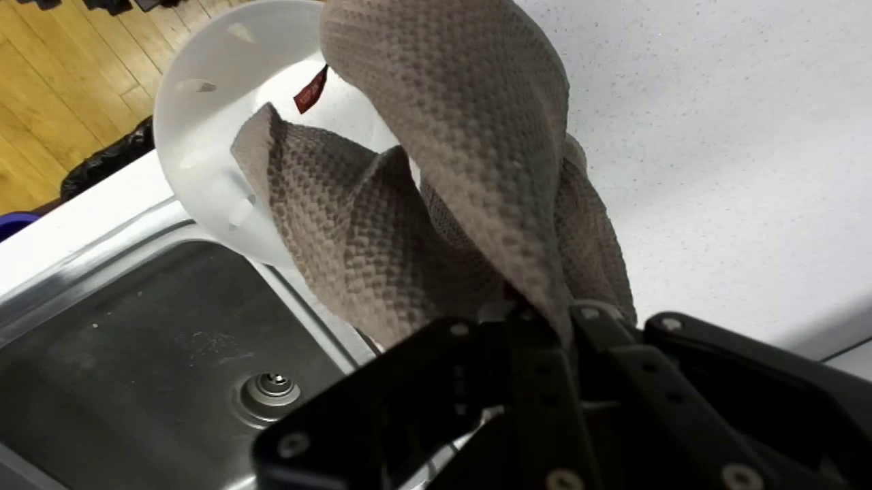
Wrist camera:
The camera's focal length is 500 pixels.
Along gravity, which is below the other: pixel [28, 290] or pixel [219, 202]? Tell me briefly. Pixel [28, 290] is lower.
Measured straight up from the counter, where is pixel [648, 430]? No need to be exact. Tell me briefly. It's 395 mm up.
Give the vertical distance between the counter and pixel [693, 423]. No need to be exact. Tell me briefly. Its height is 399 mm.
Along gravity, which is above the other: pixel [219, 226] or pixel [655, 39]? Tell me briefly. It's pixel [219, 226].
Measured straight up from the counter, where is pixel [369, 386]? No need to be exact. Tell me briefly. It's 374 mm up.
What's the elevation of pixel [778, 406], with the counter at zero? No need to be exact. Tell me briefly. It's 383 mm up.
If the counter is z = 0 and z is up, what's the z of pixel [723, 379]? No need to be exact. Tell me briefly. It's 374 mm up.
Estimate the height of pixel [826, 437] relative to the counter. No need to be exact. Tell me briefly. Its height is 393 mm.
